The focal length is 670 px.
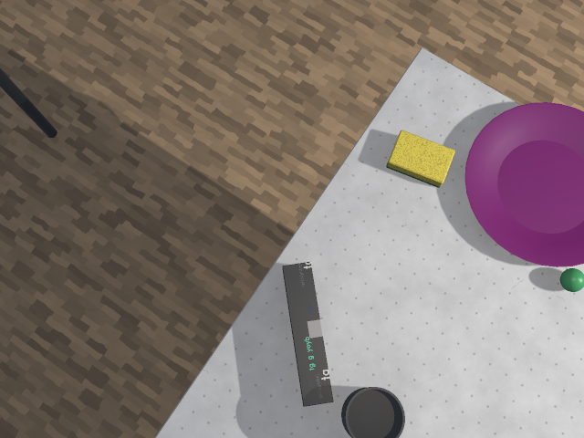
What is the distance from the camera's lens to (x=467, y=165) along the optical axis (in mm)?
1028

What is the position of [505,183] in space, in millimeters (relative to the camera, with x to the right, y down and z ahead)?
(334, -55, 1042)

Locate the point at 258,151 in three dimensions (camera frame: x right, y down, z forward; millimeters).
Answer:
(-88, -180, 1765)

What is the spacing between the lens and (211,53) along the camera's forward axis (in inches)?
72.31

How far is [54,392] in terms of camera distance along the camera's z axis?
1.610 m

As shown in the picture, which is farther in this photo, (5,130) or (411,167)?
(5,130)

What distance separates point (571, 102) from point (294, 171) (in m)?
0.775

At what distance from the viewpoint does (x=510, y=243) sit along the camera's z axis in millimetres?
1003

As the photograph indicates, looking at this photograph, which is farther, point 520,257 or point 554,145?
point 554,145

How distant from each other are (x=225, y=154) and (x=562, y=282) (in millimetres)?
1003

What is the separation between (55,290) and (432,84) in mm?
1086

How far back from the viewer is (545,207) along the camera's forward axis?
1032 millimetres

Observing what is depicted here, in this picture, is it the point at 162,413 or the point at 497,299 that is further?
the point at 162,413

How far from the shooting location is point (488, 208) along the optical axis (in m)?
1.022

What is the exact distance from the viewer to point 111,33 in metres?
1.852

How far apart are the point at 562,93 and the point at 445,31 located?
359 mm

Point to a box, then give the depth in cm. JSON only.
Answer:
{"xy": [307, 334], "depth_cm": 94.1}

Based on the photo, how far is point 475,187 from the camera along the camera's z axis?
1026 mm
